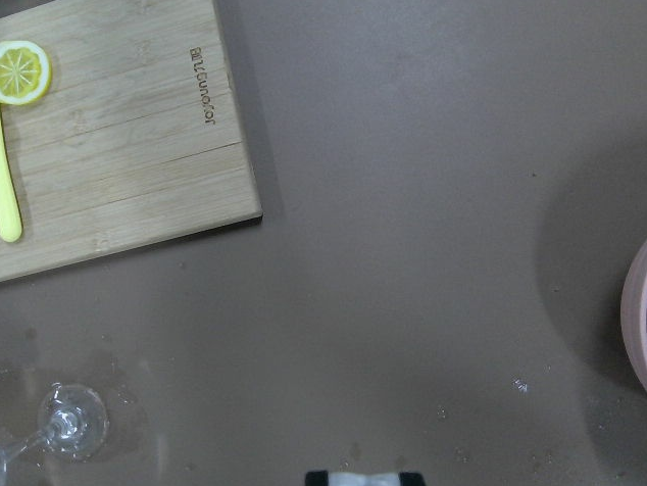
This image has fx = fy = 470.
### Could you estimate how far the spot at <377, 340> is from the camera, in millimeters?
397

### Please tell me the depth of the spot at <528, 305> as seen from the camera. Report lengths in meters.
0.383

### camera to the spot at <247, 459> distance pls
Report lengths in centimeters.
40.7

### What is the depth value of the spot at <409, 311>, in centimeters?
39.5

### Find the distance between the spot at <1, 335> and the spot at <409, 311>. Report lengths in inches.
14.9

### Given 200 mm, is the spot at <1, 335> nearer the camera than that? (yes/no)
No.

